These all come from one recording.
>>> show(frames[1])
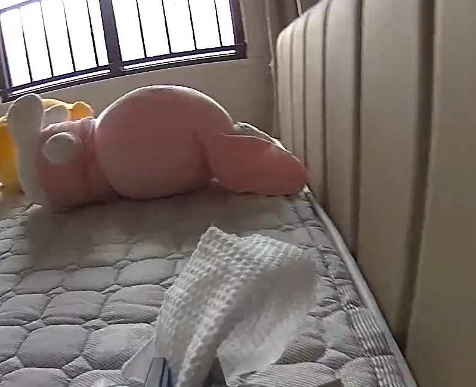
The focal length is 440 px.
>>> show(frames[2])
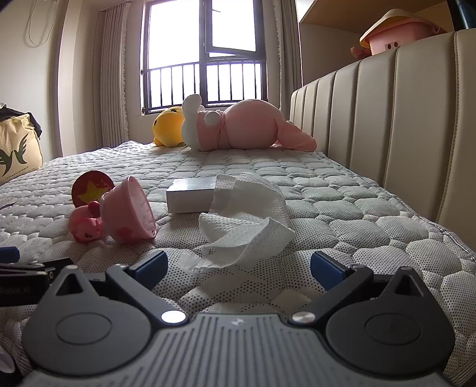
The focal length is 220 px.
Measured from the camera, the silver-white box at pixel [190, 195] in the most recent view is 29.3 cm away.
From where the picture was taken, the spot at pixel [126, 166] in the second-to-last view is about 73.3 cm away.
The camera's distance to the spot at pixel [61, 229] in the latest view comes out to 25.4 cm.
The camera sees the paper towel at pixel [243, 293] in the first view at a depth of 14.6 cm.
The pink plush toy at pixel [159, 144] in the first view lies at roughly 71.9 cm from the camera.
